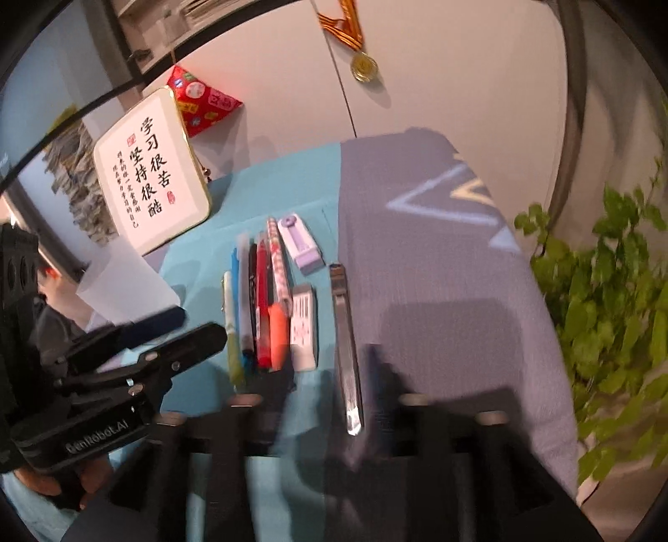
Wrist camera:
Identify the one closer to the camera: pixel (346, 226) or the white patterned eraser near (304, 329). Should be the white patterned eraser near (304, 329).
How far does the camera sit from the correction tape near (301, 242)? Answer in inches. Estimated at 8.5 in.
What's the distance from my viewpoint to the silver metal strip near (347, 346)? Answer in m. 0.160 m.
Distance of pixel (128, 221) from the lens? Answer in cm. The depth is 31.2 cm.
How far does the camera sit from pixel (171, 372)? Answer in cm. The depth is 10.3 cm.
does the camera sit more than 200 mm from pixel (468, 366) no
